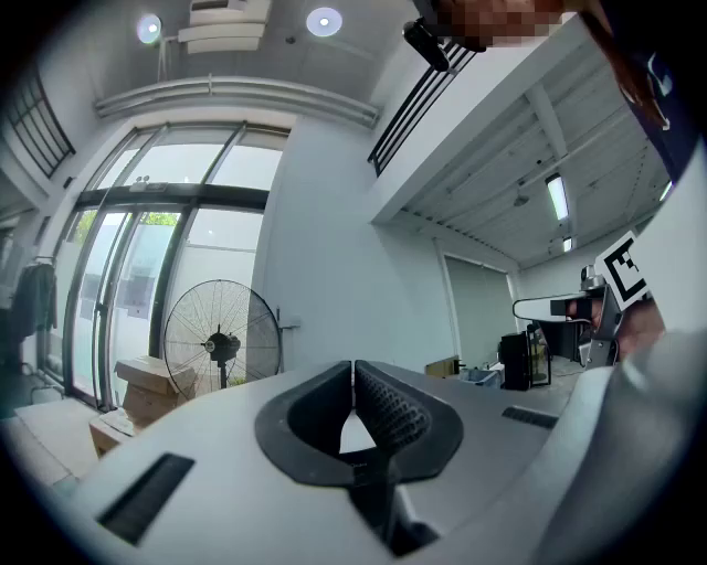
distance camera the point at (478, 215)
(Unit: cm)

236.6 cm.

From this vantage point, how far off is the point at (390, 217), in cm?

208.5 cm.

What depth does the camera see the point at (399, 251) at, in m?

2.187 m.

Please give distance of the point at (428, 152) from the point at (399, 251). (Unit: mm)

1240 mm.

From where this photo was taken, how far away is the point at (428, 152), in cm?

117.9 cm.

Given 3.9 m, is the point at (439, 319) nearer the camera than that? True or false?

True.

